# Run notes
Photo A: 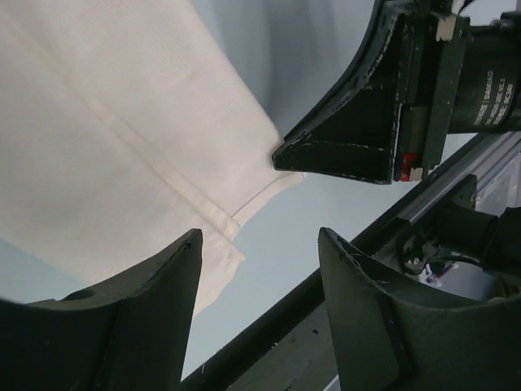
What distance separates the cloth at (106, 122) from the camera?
around 0.180 metres

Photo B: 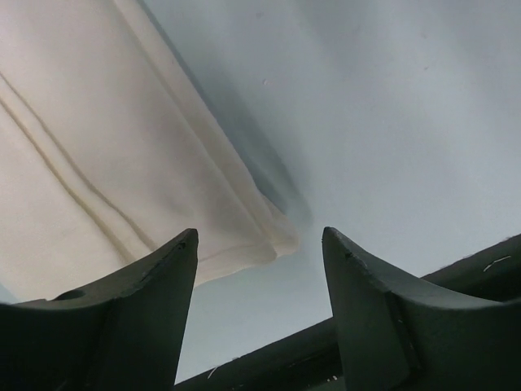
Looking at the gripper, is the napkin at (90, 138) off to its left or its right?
left

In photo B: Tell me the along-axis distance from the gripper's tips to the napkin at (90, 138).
around 0.049 metres

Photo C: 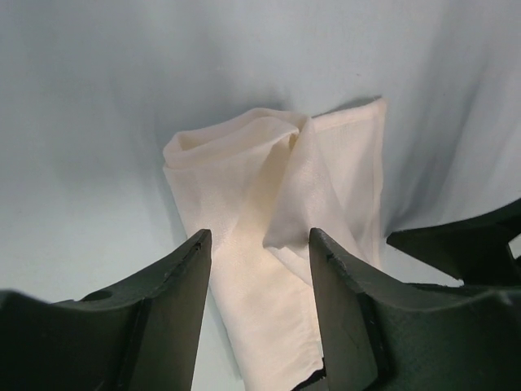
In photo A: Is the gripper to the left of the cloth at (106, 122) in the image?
no

